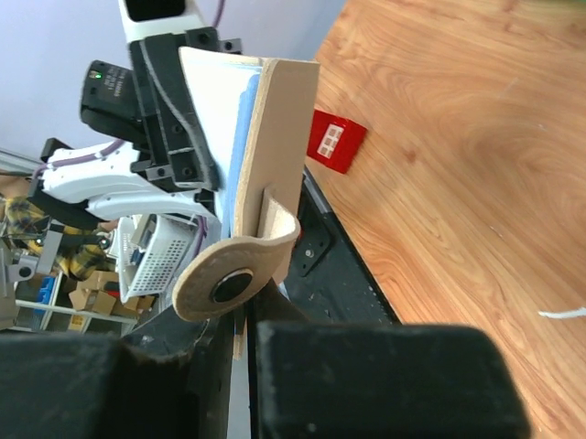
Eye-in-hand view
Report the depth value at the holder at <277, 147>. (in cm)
Roughly 12 cm from the viewpoint.

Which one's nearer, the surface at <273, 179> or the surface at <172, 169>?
The surface at <273, 179> is the nearer one.

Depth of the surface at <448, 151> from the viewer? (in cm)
The camera is 39 cm from the surface at <448, 151>.

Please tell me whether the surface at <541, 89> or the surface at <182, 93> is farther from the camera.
the surface at <541, 89>

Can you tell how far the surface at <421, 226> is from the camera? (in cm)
About 39 cm.

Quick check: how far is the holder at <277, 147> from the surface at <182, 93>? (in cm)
Around 15 cm, point to point.

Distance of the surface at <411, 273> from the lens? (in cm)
39 cm.

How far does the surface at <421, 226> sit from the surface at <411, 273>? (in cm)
Roughly 5 cm.

